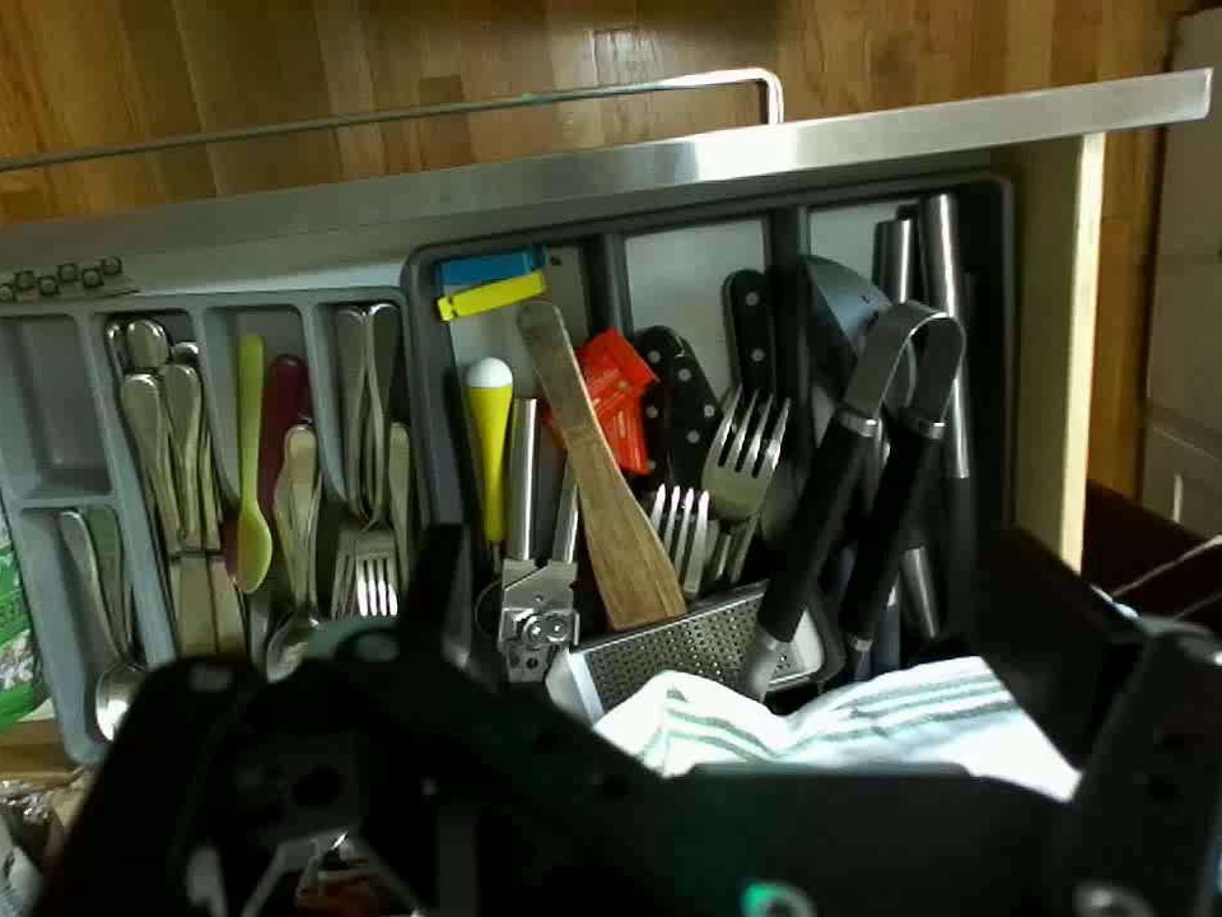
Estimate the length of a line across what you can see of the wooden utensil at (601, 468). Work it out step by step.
True size: about 20.0 cm
Edge pixels: (551, 303), (649, 622)
Size in the image = sqrt((649 - 551)^2 + (622 - 303)^2) = 334 px
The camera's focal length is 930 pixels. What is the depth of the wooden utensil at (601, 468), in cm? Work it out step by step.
Depth = focal length * true size / size in the image = 930 * 20.0 / 334 = 55.7 cm
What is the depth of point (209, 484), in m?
0.571
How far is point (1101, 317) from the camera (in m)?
1.264
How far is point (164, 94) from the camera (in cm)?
119.0
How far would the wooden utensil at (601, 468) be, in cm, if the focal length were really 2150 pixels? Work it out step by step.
Depth = focal length * true size / size in the image = 2150 * 20.0 / 334 = 128.7 cm
